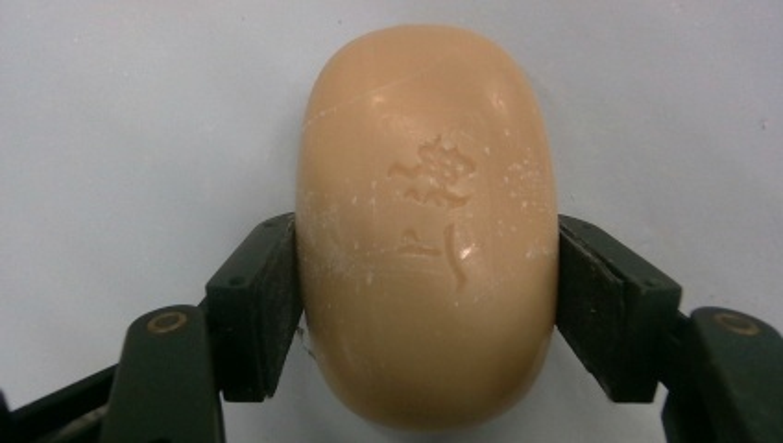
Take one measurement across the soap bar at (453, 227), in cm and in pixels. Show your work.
Physical span ≈ 5.0 cm
Endpoints: (296, 227), (556, 227)
Span in pixels = 556 − 296 = 260 px
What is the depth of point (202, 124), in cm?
10.5
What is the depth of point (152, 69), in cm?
10.6
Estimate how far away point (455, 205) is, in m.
0.069
